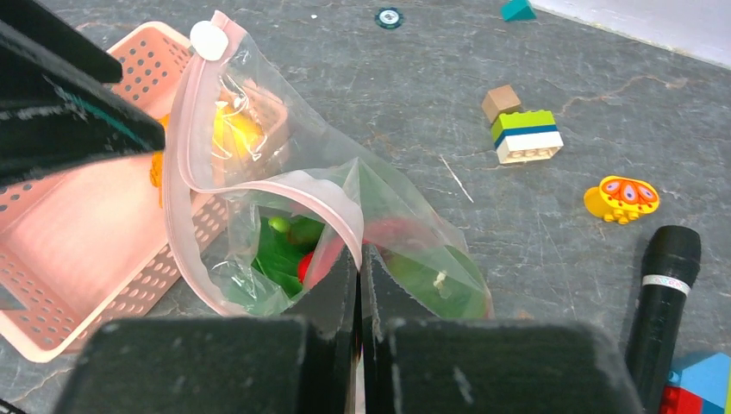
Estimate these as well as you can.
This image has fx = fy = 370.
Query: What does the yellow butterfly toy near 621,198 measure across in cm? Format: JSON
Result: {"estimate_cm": 5.0}
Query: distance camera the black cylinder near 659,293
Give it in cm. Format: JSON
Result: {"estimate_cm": 36.0}
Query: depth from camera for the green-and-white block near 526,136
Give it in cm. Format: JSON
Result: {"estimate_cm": 42.2}
